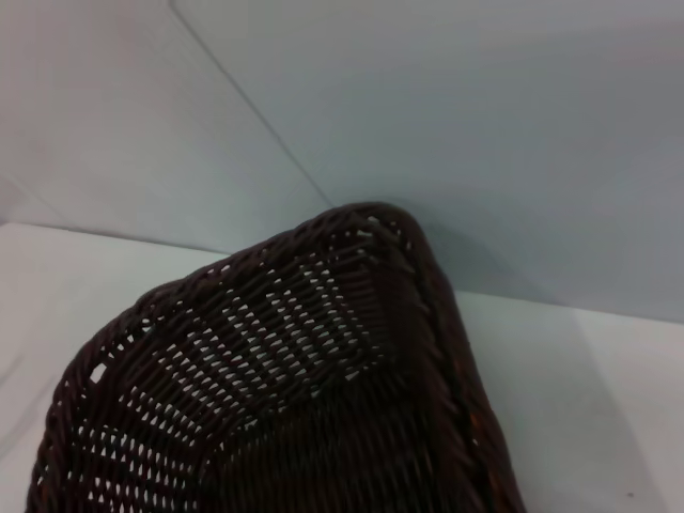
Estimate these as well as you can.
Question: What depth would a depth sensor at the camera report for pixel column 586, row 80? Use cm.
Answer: 20.2

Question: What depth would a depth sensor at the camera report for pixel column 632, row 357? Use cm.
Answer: 30.4

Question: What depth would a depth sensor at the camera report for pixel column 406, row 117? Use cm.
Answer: 25.6

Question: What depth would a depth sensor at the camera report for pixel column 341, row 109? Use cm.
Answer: 27.2

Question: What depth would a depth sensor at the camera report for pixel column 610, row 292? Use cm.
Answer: 30.4

